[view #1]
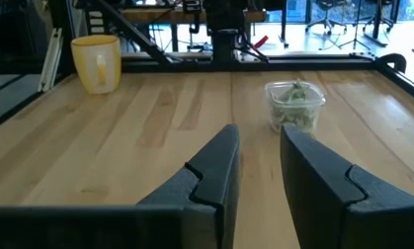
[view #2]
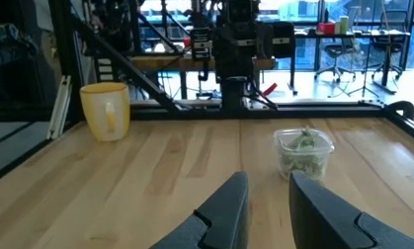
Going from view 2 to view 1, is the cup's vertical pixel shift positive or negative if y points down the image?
Negative.
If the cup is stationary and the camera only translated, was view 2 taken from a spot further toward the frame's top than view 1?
Yes.
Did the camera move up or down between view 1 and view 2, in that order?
Up.
